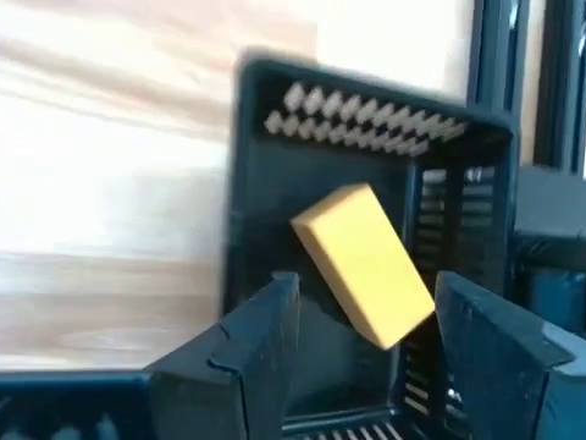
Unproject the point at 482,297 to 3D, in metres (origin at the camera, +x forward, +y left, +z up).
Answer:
(0.084, -0.042, -0.017)

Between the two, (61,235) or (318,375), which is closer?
(61,235)

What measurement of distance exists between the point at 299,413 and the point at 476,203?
126mm

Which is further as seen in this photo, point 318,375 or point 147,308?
point 318,375

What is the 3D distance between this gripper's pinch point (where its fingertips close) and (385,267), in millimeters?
53

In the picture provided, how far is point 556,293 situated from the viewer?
14.5 cm

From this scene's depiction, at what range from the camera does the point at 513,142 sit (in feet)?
0.50

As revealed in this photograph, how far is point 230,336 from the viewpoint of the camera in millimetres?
71

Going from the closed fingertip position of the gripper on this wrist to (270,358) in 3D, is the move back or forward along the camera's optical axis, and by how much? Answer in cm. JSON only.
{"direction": "back", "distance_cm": 3.2}

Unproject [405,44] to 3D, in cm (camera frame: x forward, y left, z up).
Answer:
(20.0, -5.9, 9.1)

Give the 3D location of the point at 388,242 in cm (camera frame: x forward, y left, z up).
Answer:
(15.8, -3.9, -0.9)

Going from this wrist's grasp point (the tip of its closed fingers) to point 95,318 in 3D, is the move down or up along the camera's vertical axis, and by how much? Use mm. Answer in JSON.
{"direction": "down", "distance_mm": 19}

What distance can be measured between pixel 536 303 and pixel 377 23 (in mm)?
150

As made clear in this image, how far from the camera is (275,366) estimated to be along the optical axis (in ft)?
0.26

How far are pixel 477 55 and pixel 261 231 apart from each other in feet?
0.50

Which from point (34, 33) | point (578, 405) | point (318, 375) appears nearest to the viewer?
point (578, 405)

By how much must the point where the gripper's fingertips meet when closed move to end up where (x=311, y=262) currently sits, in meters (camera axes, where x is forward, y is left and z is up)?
(0.074, 0.013, 0.000)

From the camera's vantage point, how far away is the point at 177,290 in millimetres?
169

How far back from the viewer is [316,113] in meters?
0.15

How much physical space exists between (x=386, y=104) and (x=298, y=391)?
0.13 metres

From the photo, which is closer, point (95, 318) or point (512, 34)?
point (95, 318)

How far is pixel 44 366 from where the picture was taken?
0.15 m

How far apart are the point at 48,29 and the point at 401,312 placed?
17.0cm

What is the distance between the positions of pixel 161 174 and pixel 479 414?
0.456 feet

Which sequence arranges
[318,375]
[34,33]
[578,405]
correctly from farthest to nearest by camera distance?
1. [318,375]
2. [34,33]
3. [578,405]

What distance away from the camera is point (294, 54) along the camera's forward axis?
0.595 feet

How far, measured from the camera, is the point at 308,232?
0.16 m
